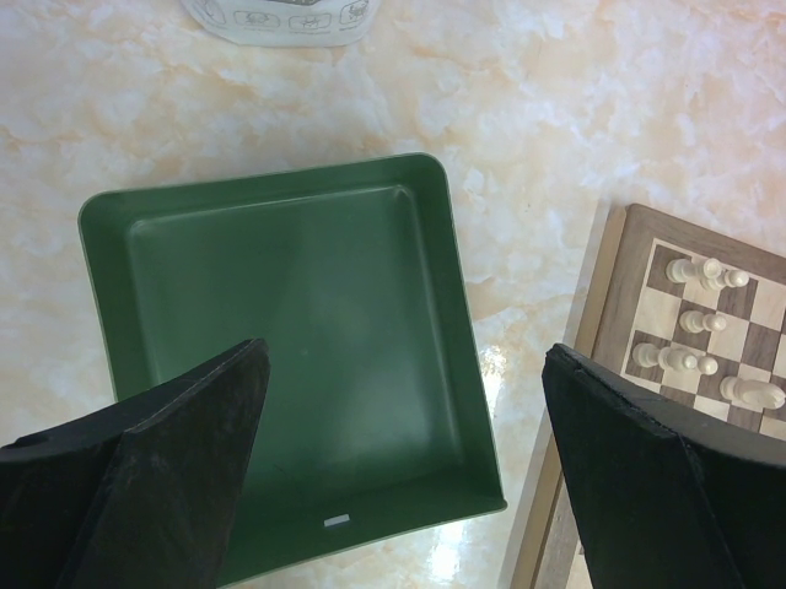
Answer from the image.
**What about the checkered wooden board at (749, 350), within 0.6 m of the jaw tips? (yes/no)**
yes

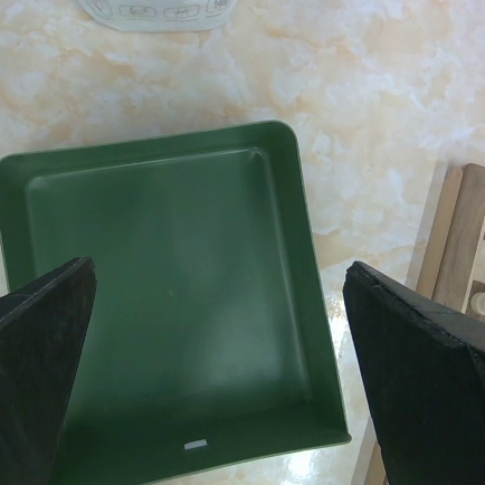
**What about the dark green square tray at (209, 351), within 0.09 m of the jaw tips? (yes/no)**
no

